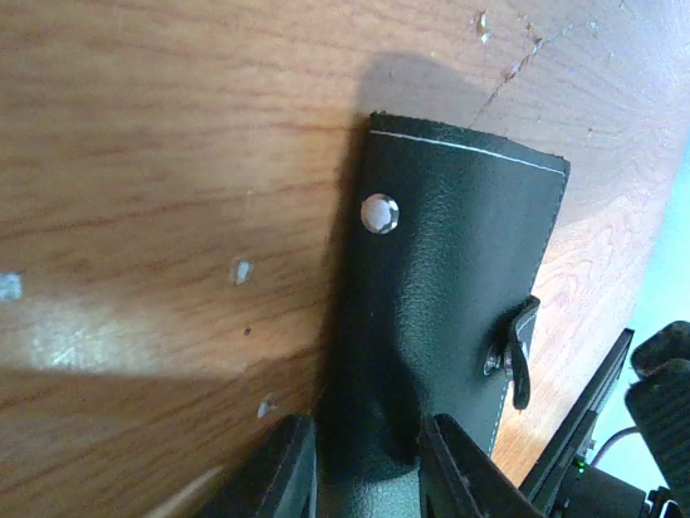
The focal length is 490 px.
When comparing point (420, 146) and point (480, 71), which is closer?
point (420, 146)

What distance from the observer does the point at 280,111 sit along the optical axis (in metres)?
0.071

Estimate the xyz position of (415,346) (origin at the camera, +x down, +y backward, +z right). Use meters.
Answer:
(0.016, -0.088, 0.013)

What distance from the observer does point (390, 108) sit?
0.301 feet

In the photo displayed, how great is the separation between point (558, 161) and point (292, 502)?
0.096 metres

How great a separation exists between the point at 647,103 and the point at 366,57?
28.2cm

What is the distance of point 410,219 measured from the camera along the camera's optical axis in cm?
8.1

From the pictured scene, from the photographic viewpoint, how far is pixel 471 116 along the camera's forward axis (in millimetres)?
118

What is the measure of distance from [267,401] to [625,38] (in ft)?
0.723

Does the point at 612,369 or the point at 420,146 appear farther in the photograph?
the point at 612,369

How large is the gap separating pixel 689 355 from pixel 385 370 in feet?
0.218

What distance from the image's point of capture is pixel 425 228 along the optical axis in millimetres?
82

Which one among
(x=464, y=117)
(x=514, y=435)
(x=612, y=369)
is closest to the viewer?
(x=464, y=117)

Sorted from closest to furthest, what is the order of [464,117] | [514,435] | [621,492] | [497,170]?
[497,170]
[464,117]
[514,435]
[621,492]

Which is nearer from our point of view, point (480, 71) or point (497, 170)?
point (497, 170)

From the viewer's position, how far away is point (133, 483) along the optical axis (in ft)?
0.225

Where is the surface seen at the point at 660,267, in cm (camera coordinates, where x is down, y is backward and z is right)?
(1.0, -61.0, 40.2)

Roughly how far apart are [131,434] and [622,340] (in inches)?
24.52

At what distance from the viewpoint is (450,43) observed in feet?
0.334

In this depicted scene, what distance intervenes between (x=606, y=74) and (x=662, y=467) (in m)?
0.166

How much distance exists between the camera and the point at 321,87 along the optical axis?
0.251ft

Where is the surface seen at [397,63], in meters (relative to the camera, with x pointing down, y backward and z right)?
(-0.036, -0.090, 0.010)

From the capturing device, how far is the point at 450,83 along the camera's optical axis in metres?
0.106
